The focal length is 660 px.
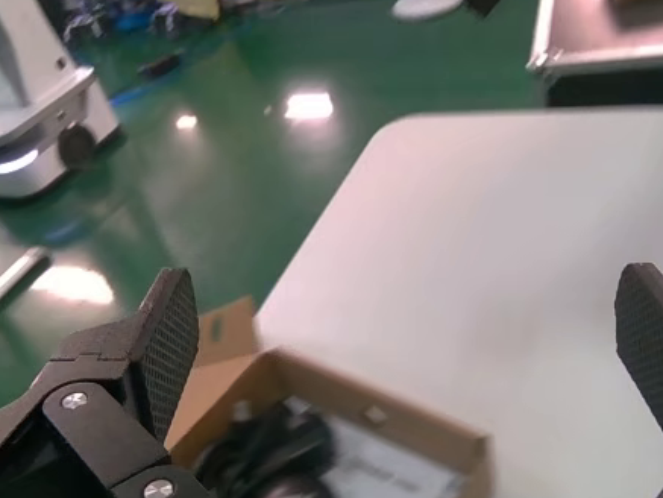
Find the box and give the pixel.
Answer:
(408, 431)

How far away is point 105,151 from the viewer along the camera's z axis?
8.700 feet

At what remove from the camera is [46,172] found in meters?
2.496

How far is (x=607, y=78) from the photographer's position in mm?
1374

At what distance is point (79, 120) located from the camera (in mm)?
2639

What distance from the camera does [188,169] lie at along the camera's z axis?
2412 millimetres
